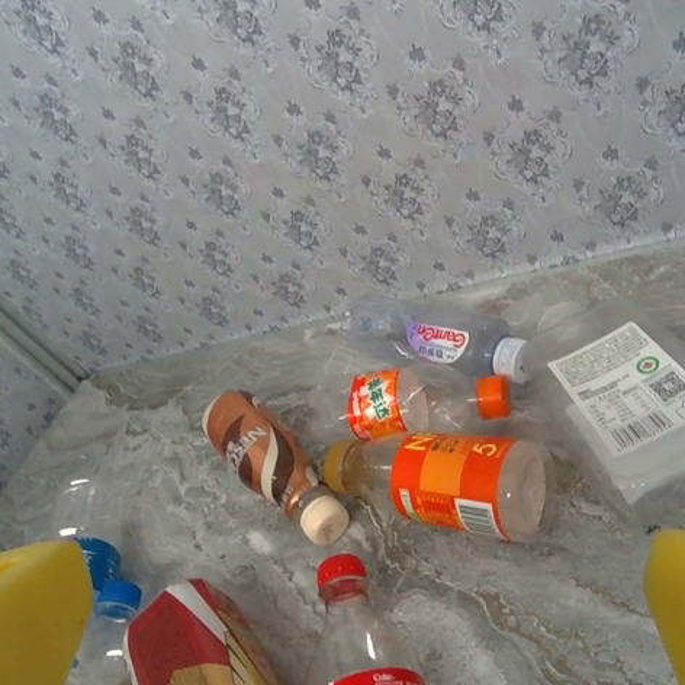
lateral correction for the orange-labelled bottle @ [462, 486] = right
the red-capped bottle @ [357, 639] vertical misalignment, end effector frame (cm; use signs: + is down) = 20
the brown-labelled bottle @ [256, 453] left-right relation to gripper = left
